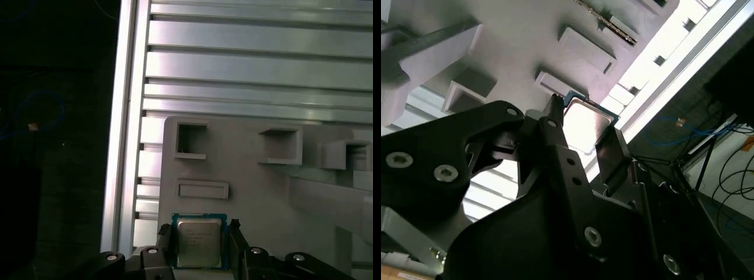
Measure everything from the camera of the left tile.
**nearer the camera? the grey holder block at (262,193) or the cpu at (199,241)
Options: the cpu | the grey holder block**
the cpu

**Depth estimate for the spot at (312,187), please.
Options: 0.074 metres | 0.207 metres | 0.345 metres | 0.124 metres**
0.207 metres

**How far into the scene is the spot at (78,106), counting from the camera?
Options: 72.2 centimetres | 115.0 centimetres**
115.0 centimetres

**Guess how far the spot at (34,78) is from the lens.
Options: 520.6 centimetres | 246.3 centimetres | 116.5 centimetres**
116.5 centimetres

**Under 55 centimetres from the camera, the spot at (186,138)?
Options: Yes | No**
Yes

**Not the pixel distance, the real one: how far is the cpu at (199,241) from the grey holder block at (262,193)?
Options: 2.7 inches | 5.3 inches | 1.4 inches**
5.3 inches

